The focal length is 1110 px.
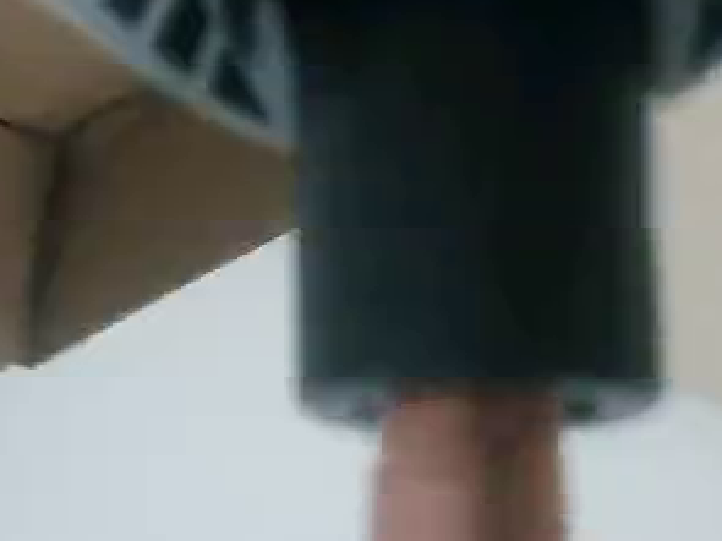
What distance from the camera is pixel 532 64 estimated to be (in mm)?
108

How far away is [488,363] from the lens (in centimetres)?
9.8

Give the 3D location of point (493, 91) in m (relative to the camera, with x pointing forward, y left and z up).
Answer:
(0.107, -0.013, 0.017)

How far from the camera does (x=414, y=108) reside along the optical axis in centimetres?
10.8

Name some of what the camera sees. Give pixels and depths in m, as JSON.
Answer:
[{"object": "black cylindrical sleeve", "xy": [476, 248], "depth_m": 0.103}]

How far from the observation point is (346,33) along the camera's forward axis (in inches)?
4.43

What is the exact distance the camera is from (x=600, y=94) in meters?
0.111

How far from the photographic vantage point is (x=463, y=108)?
4.21 inches

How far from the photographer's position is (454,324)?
100 millimetres

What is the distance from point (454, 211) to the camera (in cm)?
10.5

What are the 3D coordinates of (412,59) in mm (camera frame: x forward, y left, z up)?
(108, -5, 20)
